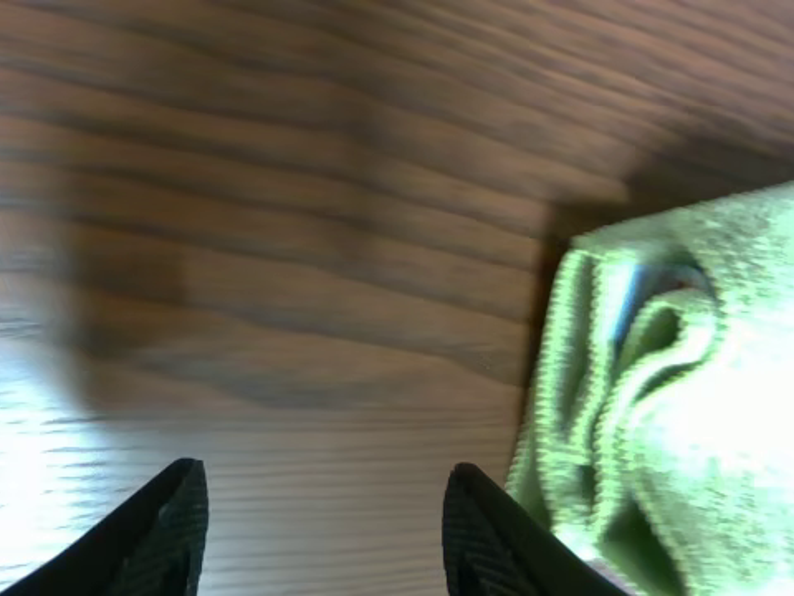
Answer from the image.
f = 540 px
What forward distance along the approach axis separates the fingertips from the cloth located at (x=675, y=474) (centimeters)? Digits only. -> 4.1
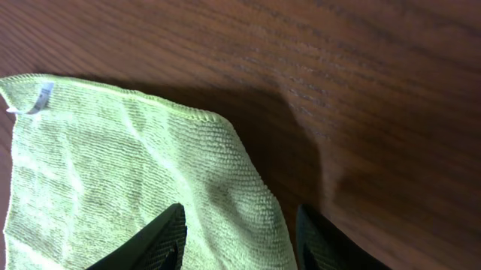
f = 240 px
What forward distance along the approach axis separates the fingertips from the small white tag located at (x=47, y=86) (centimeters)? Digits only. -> 11.0
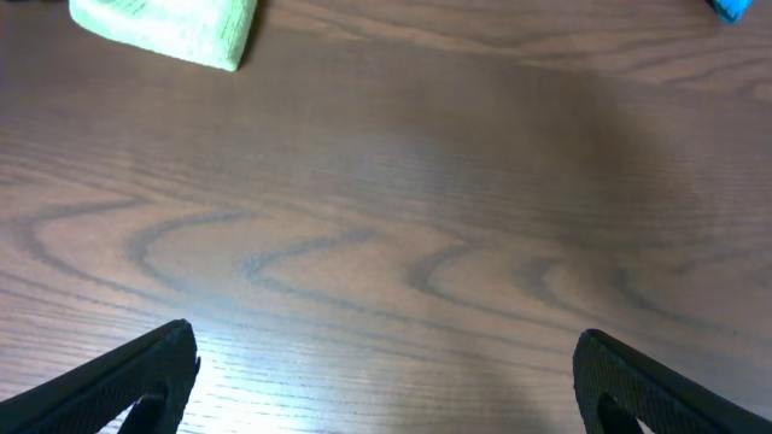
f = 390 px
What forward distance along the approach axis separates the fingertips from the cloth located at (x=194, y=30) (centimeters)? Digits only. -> 30.9
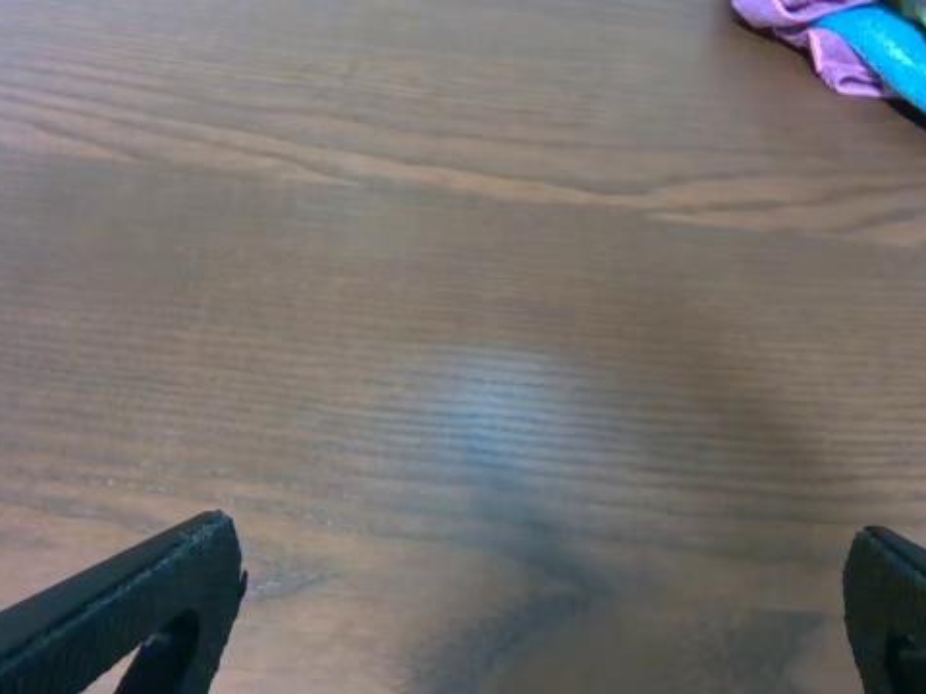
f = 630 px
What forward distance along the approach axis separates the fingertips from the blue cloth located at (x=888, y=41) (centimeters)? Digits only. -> 34.5
